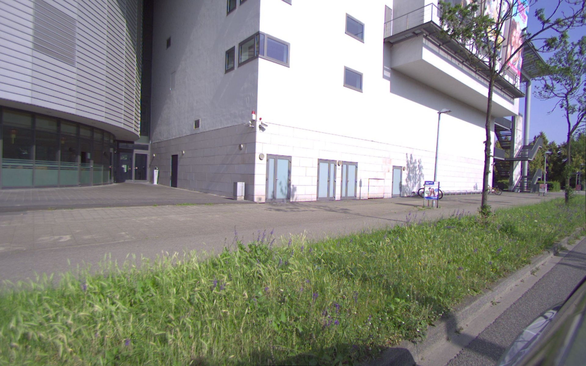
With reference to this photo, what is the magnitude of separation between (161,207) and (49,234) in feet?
14.1

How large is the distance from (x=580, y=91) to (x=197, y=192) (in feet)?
67.0

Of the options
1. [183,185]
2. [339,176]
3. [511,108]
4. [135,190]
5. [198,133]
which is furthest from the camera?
[511,108]

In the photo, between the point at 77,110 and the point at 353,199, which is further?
the point at 353,199

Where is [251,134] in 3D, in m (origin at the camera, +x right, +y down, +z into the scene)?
(-1.68, -1.95, 13.78)

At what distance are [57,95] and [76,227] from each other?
9.25 metres

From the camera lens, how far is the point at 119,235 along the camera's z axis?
6172 millimetres

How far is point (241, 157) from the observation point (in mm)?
14484

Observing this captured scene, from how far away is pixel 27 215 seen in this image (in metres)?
7.74

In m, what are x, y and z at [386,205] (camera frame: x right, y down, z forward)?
(4.65, 1.20, 14.48)

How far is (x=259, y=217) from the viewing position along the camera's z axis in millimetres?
9274

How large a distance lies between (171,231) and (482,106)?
33.7 m

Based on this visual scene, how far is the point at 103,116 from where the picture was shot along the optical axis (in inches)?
611

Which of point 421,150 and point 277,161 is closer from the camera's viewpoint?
point 277,161

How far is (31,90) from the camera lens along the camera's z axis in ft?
38.9

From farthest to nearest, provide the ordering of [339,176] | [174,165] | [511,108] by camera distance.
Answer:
1. [511,108]
2. [174,165]
3. [339,176]

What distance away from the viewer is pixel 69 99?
13351mm

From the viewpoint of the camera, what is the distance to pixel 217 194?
16.1 m

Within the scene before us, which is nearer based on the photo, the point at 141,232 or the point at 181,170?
the point at 141,232

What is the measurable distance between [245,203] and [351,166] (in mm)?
7703

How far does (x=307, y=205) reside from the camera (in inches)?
518

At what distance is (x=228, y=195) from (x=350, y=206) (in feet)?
19.9

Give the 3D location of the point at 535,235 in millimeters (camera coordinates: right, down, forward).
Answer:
(5514, 1208, 6782)
